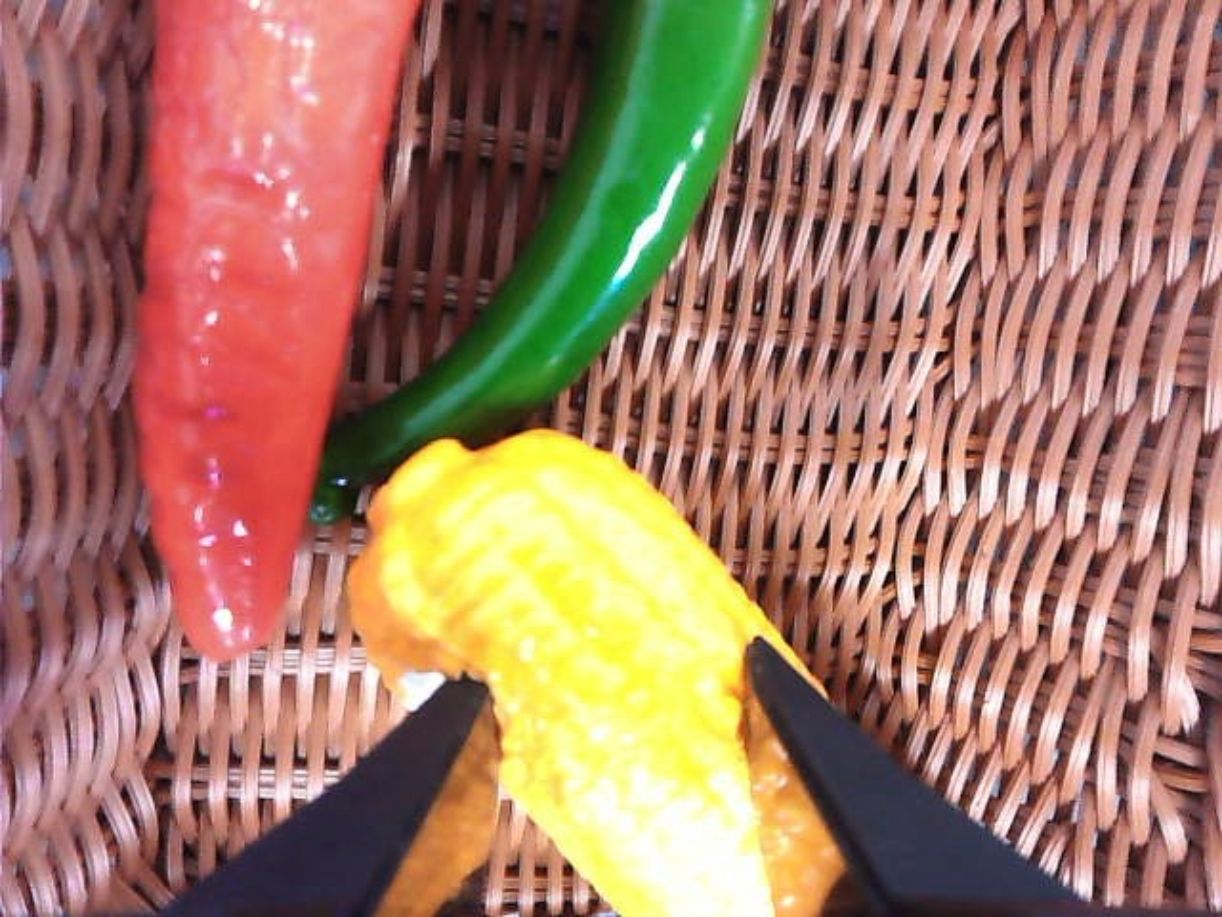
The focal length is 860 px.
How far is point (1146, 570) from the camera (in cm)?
14.4
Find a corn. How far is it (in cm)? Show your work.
Location: (594, 669)
Endpoints: (507, 793), (727, 570)
Size in pixels = √((727 − 507)² + (793 − 570)²) = 313 px
Real size ≈ 4.3 cm
Distance from the camera = focal length × real size ÷ size in pixels = 860 × 4.3 ÷ 313 = 11.8 cm
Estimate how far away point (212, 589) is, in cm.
12.6
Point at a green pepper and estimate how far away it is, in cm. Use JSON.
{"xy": [594, 230], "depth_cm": 12.4}
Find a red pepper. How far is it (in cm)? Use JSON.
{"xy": [251, 287], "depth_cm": 11.5}
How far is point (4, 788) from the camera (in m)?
0.126
